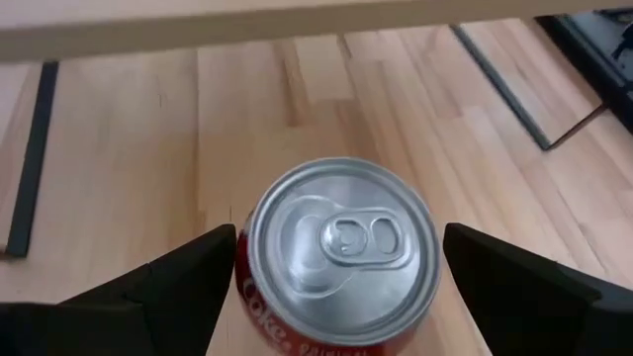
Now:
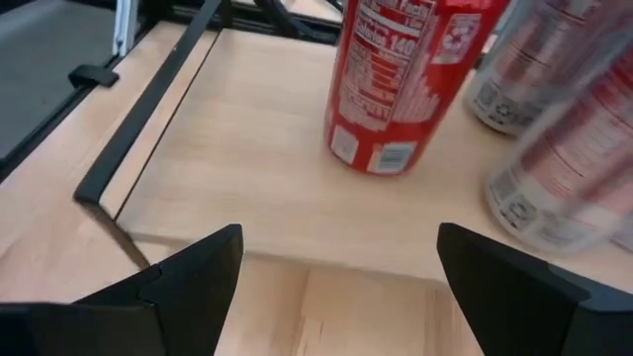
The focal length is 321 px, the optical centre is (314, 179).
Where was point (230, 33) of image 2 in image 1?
out of view
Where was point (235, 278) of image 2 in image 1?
on the gripper
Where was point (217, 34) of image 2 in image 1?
out of view
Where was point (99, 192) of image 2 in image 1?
out of view
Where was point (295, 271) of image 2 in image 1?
[176, 170]
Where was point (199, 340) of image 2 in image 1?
on the gripper
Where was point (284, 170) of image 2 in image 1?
out of view
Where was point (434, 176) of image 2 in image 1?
out of view
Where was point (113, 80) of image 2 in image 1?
out of view
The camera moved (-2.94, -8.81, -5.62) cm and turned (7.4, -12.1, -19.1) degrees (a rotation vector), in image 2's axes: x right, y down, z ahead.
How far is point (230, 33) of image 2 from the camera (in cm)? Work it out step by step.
Match in image 1: out of view, so can't triangulate
Estimated depth ≈ 26.9 cm
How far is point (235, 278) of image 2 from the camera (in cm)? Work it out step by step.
Match in image 1: it moves with the camera, so can't triangulate
Estimated depth ≈ 9.8 cm
